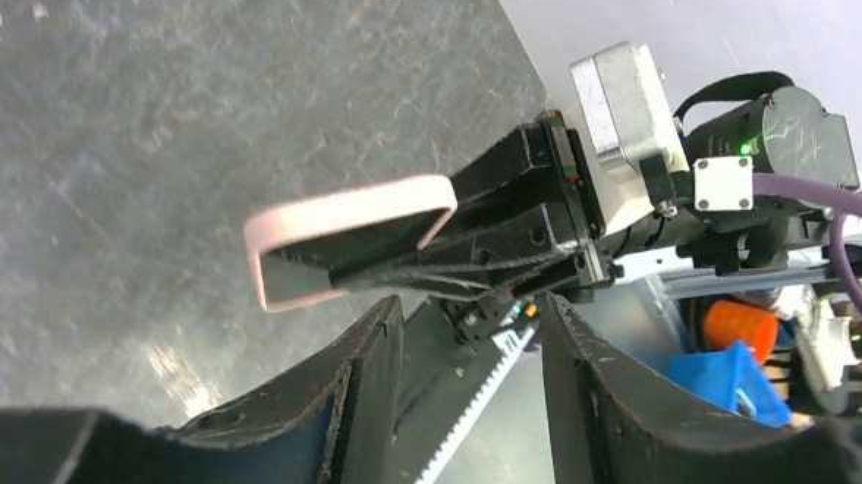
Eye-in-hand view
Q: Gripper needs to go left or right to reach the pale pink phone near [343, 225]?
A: I'm going with left.
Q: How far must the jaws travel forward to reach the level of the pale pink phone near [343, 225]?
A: 4.0 centimeters more.
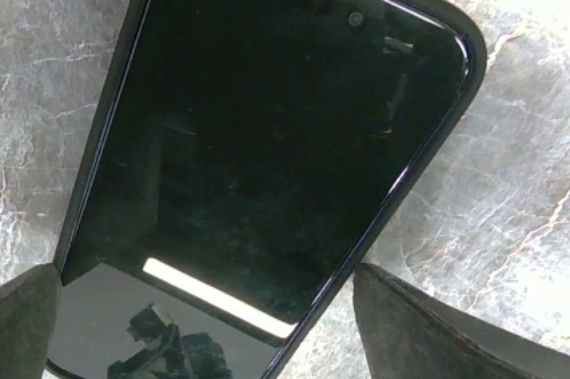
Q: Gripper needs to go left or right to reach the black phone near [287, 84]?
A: I'm going with right.
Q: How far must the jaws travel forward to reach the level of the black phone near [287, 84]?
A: 1.6 centimeters more.
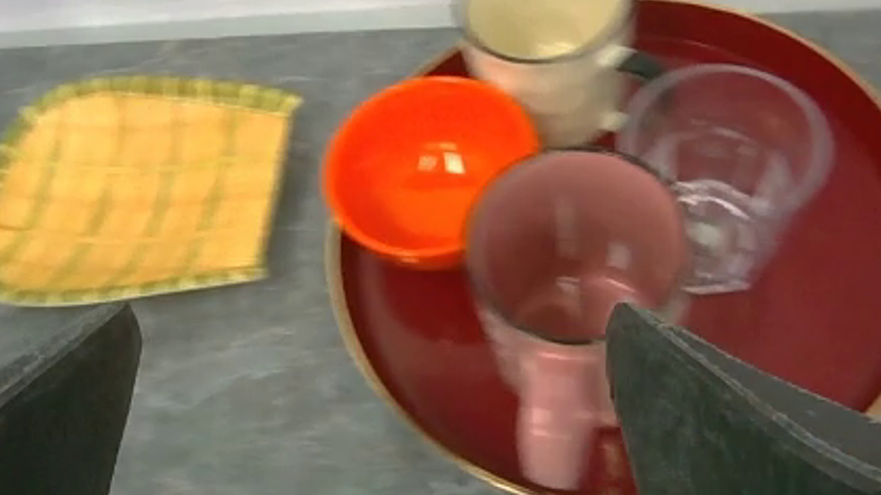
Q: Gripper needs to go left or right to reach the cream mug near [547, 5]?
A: I'm going with right.
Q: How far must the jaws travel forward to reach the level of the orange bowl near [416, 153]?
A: 24.3 centimeters more.
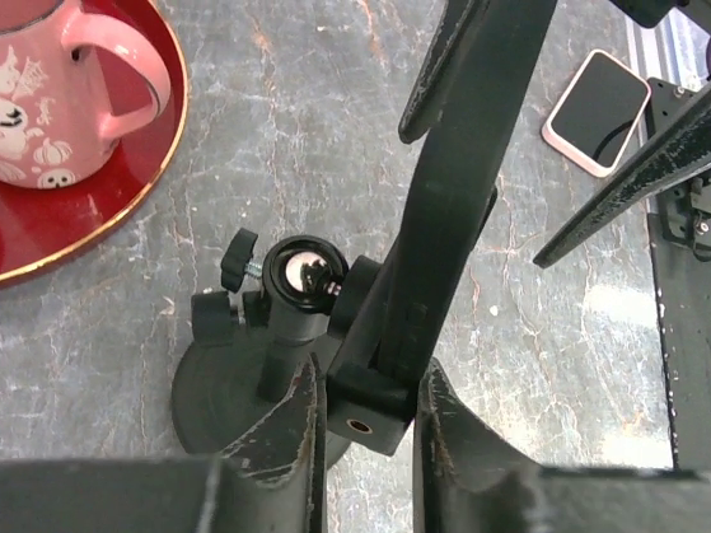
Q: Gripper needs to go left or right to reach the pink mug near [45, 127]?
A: I'm going with left.
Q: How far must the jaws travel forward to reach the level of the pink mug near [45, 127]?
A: 16.1 centimeters more.
